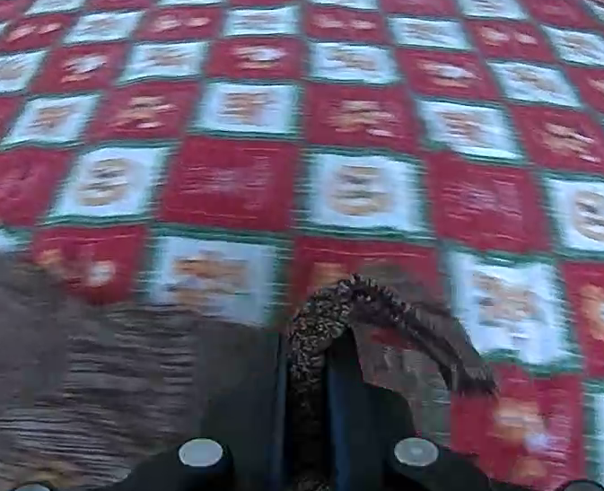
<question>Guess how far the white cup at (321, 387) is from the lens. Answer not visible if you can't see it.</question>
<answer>not visible</answer>
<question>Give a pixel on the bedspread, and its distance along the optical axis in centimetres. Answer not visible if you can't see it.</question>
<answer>(383, 86), 49.3cm</answer>
